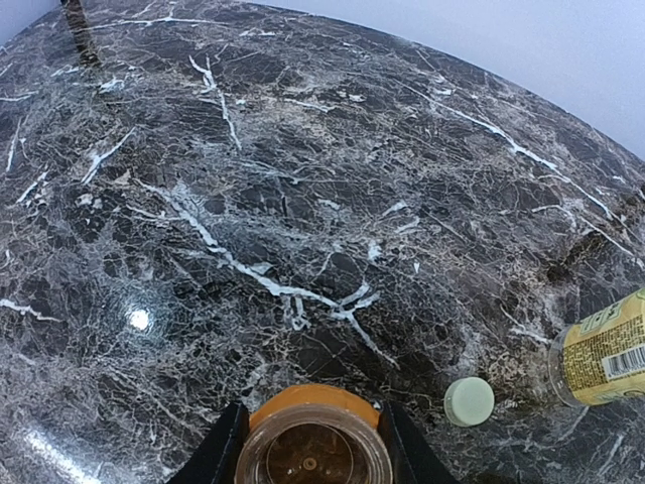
### distance from camera to the surface at (305, 460)? No need to be exact. Reply in plain English.
About 0.10 m.

### please estimate depth for the surface at (486, 217)
No need to be exact. Reply in plain English.
Estimated at 0.25 m.

### How far is the surface at (321, 441) from me, looking through this camera? No need to be exact. Reply in plain English.
It's 0.10 m away.

